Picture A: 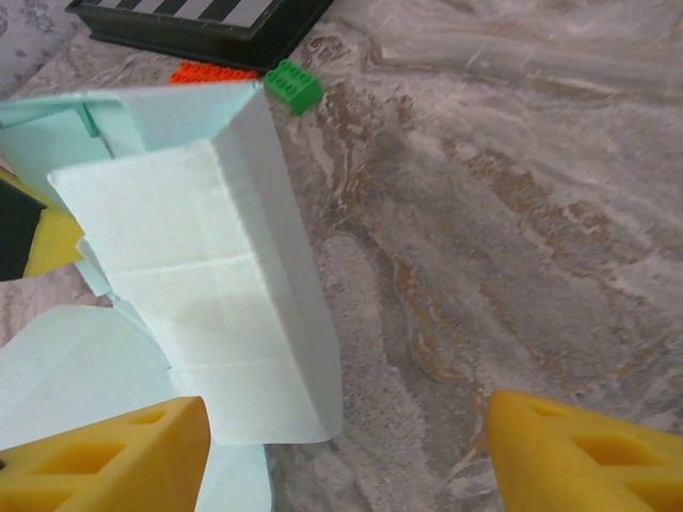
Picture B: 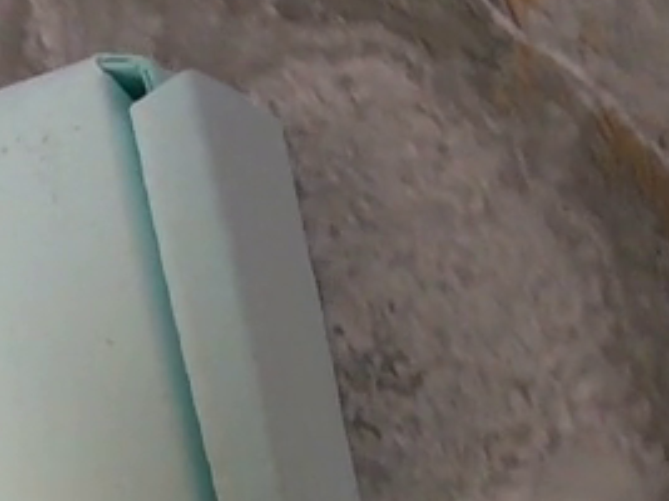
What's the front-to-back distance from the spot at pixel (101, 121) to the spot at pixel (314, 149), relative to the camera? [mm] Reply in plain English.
The extra depth of the spot at pixel (314, 149) over the spot at pixel (101, 121) is 35 millimeters.
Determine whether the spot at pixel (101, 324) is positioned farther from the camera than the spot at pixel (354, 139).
No
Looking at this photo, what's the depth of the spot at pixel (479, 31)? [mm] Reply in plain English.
From the viewpoint of this photo, the spot at pixel (479, 31) is 121 millimeters away.
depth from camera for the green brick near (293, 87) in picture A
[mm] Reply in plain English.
The green brick near (293, 87) in picture A appears at a camera distance of 355 millimeters.
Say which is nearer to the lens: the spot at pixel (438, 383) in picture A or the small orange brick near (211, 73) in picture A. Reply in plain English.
When the spot at pixel (438, 383) in picture A and the small orange brick near (211, 73) in picture A are compared by distance to the camera, the closer is the spot at pixel (438, 383) in picture A.
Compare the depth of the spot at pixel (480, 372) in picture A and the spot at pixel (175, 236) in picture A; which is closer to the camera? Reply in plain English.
In the comparison between the spot at pixel (480, 372) in picture A and the spot at pixel (175, 236) in picture A, the closer to the camera is the spot at pixel (175, 236) in picture A.
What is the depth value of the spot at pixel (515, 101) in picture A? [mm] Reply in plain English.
The depth of the spot at pixel (515, 101) in picture A is 305 millimeters.
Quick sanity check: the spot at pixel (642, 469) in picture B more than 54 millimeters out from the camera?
Yes
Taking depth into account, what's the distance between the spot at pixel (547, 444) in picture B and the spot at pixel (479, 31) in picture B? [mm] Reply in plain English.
The actual distance between the spot at pixel (547, 444) in picture B and the spot at pixel (479, 31) in picture B is close to 50 millimeters.
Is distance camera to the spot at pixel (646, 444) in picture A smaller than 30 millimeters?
No
